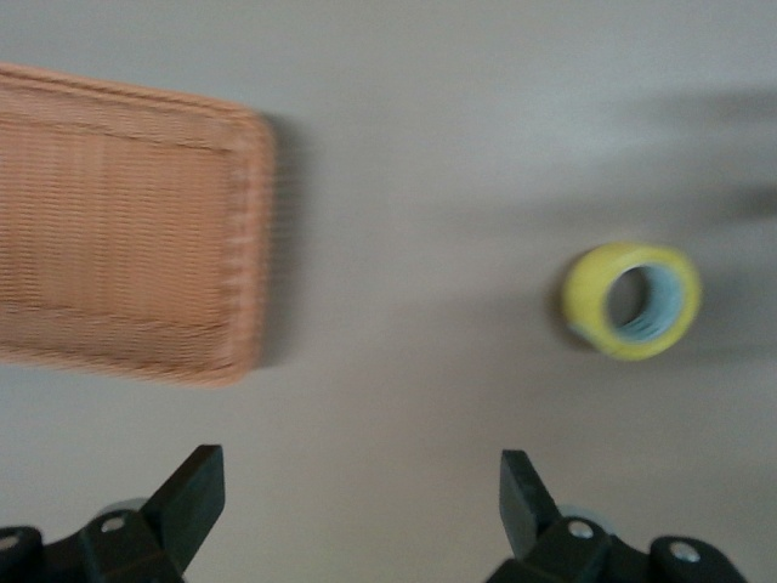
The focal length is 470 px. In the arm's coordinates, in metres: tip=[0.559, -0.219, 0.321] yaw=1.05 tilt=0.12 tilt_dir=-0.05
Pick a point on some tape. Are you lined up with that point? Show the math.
Tape: at (673, 300)
Where the gripper would land: (364, 298)
Offset right in the image ~ 0.294 m
Offset up in the image ~ -0.004 m
Image right, in the arm's axes = (cos(yaw), sin(yaw)) = (cos(1.05), sin(1.05)) = (0.498, 0.867)
Image up, in the arm's axes = (-sin(yaw), cos(yaw)) = (-0.867, 0.498)
Move = offset right * image right + offset up * image up = 0.294 * (0.498, 0.867) + (-0.004) * (-0.867, 0.498) = (0.150, 0.253) m
Goal = tip + move = (0.559, -0.219) + (0.150, 0.253) = (0.709, 0.034) m
Distance to move = sqrt(0.150**2 + 0.253**2) = 0.294 m
Lined up (within 0.02 m)? 0.294 >= 0.02, so no
